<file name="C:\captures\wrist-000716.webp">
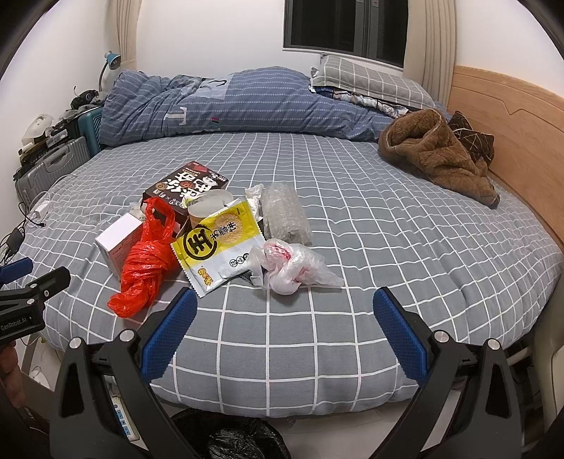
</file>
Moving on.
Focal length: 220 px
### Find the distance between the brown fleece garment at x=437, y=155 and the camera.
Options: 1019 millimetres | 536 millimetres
536 millimetres

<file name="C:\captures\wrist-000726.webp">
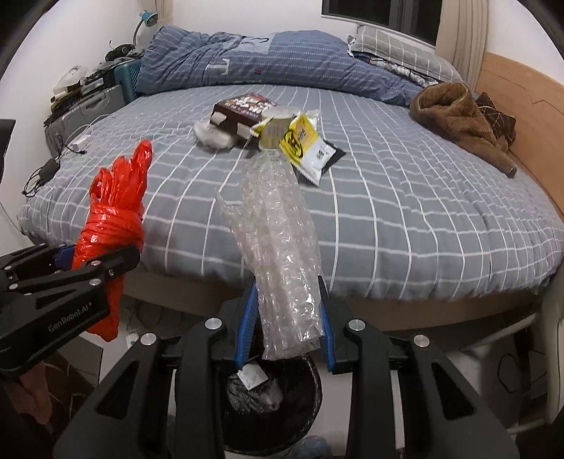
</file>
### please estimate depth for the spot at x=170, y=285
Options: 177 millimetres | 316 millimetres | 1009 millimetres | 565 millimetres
316 millimetres

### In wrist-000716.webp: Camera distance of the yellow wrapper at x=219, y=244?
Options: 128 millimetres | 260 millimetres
260 millimetres

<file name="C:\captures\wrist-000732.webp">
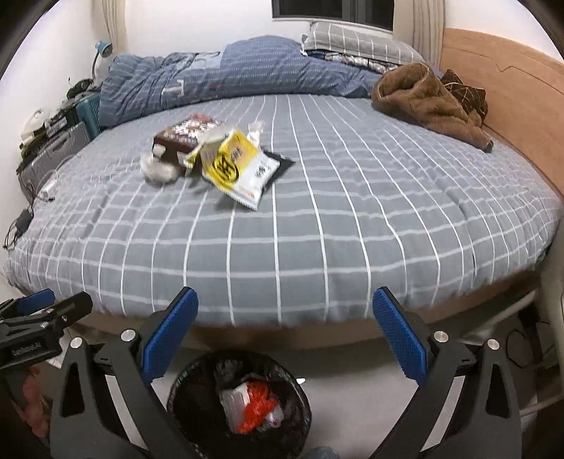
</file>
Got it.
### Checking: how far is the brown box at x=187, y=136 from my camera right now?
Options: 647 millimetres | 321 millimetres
321 millimetres

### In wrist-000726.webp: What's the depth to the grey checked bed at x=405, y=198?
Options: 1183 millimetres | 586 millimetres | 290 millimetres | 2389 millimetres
290 millimetres

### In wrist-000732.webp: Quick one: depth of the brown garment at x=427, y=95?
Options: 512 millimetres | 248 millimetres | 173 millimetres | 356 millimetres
512 millimetres

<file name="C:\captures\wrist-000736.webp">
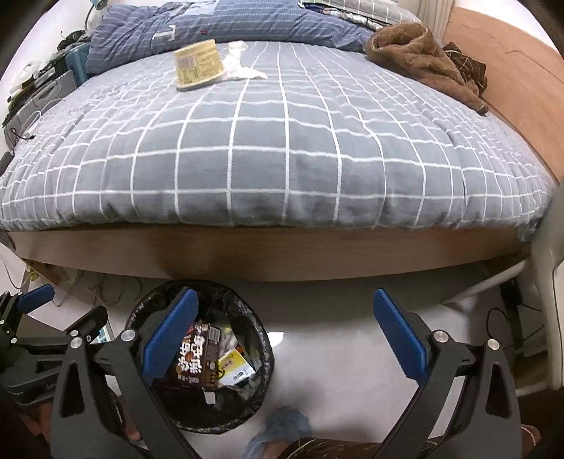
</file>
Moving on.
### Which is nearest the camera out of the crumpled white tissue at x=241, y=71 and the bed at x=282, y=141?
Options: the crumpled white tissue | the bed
the bed

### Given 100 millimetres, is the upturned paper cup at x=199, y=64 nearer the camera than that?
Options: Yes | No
No

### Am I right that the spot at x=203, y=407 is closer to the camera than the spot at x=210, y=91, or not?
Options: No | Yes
No

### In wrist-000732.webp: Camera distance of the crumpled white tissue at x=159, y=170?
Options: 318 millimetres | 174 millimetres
318 millimetres

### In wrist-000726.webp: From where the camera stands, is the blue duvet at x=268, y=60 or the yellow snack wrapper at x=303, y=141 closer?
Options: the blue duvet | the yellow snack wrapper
the yellow snack wrapper

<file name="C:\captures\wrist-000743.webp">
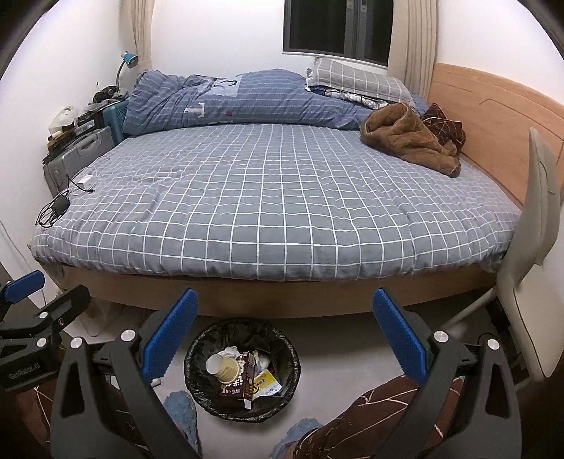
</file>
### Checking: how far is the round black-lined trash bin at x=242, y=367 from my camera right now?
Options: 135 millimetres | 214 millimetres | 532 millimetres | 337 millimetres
532 millimetres

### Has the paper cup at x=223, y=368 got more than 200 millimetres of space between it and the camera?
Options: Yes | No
Yes

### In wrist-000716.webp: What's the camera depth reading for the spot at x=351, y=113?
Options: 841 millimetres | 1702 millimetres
841 millimetres

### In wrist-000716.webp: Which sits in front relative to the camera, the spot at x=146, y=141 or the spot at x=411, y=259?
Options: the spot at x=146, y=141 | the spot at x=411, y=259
the spot at x=411, y=259

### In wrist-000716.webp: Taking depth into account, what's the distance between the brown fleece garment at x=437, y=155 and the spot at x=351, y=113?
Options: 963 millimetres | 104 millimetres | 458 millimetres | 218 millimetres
458 millimetres

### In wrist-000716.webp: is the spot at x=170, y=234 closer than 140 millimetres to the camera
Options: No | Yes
No

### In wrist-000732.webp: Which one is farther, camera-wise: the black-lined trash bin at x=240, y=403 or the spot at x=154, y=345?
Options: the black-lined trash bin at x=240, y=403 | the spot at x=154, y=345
the black-lined trash bin at x=240, y=403

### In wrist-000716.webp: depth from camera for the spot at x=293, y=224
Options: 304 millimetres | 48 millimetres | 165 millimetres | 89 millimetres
304 millimetres

